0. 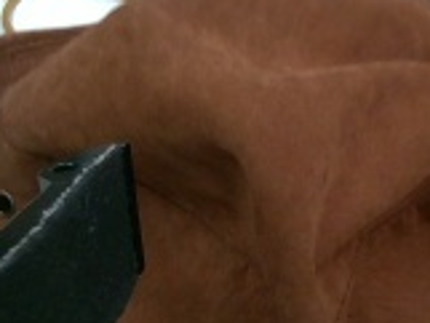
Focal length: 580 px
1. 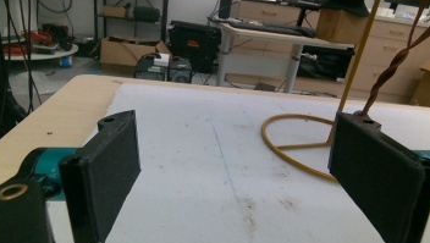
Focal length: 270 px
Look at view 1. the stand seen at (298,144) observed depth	342 millimeters
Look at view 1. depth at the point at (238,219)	206 millimeters
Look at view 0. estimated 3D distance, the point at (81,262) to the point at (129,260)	16 millimeters
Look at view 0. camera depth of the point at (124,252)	97 millimeters
